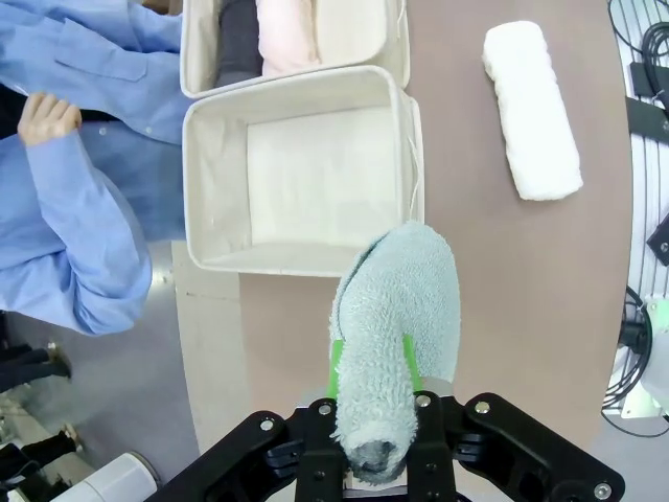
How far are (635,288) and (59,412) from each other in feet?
14.14

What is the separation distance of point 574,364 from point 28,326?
13.634 feet

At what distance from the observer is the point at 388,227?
51.3 cm

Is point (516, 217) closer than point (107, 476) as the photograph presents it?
Yes

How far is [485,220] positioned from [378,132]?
186 mm

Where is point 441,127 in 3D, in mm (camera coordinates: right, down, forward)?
(145, -170, 470)

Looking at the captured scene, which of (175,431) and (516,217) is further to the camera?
(175,431)

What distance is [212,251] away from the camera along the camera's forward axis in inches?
20.03

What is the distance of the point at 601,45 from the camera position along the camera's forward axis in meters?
0.36

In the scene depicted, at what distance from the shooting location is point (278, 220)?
57.1 centimetres

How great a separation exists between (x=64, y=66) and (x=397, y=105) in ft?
1.46

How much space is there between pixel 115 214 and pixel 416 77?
42.8 cm

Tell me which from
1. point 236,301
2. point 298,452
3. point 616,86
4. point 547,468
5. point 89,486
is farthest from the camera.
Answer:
point 89,486

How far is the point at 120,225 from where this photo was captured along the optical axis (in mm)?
410

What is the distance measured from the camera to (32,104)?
1.061 feet

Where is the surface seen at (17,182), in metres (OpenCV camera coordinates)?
(-0.417, -0.096, 0.369)

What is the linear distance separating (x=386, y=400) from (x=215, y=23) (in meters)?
0.58

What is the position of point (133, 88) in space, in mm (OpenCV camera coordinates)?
(-309, -258, 491)

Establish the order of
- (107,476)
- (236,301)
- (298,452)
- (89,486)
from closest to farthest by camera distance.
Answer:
(298,452) < (236,301) < (89,486) < (107,476)

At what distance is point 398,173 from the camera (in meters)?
0.36

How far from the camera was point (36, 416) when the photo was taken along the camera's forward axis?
10.566 feet

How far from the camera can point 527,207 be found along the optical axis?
1.458 feet

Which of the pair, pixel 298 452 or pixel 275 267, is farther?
pixel 275 267
